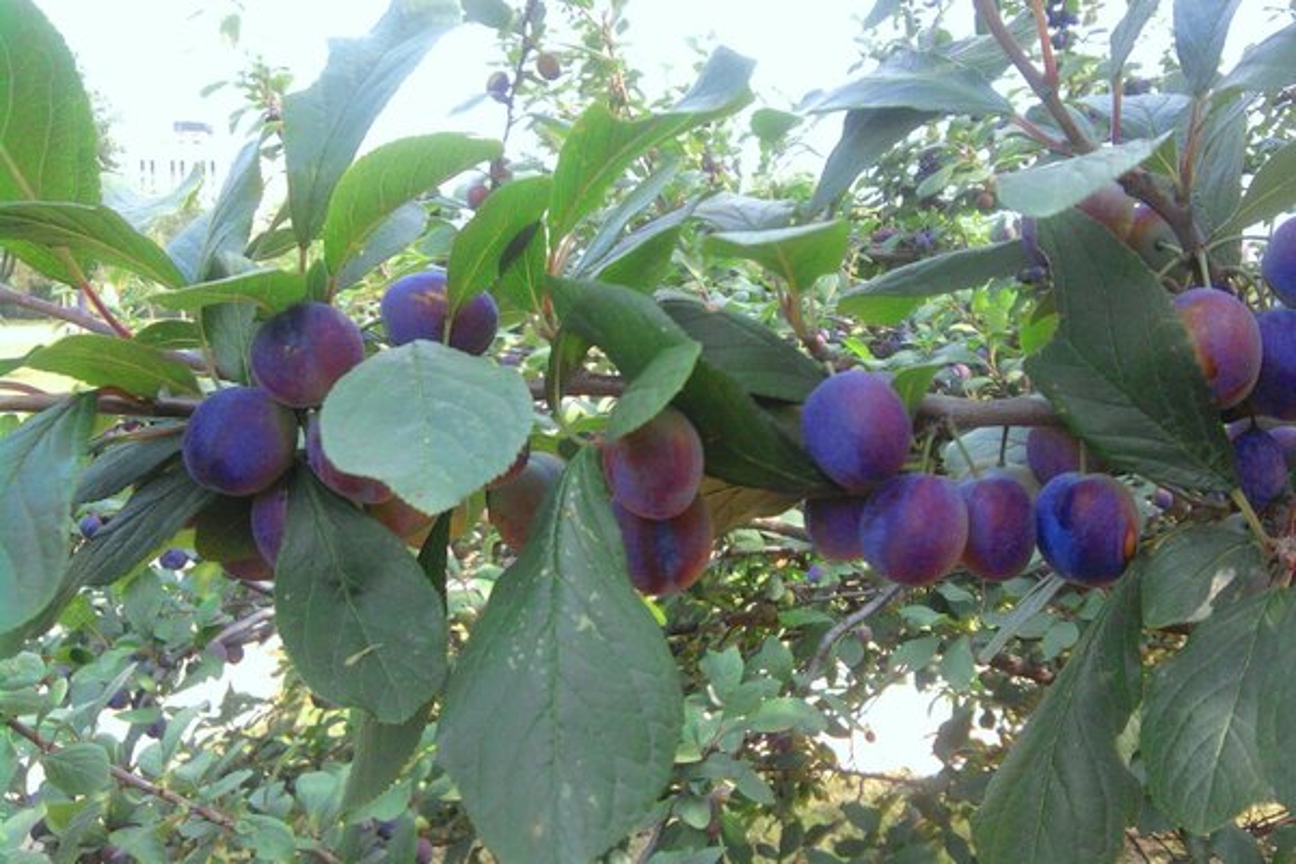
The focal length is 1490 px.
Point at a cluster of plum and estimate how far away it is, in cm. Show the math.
Position in the image: (949, 508)
Endpoints: (811, 456), (1135, 547)
Apparent size = √((1135 - 811)² + (547 - 456)²) = 337 px
Real size ≈ 9.1 cm
Distance from the camera = focal length × real size / apparent size = 1490 × 9.1 / 337 = 40.2 cm
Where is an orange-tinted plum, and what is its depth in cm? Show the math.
Position in the image: (1221, 342)
Endpoints: (1202, 288), (1243, 398)
Apparent size = √((1243 - 1202)² + (398 - 288)²) = 117 px
Real size ≈ 3.1 cm
Distance from the camera = focal length × real size / apparent size = 1490 × 3.1 / 117 = 39.5 cm
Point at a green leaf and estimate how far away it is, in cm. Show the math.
Position in the image: (1126, 363)
Endpoints: (1050, 219), (1189, 487)
Apparent size = √((1189 - 1050)² + (487 - 219)²) = 302 px
Real size ≈ 7.9 cm
Distance from the camera = focal length × real size / apparent size = 1490 × 7.9 / 302 = 39.0 cm
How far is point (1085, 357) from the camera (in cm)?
38.7
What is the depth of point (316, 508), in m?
0.40
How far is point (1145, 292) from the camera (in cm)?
37.9
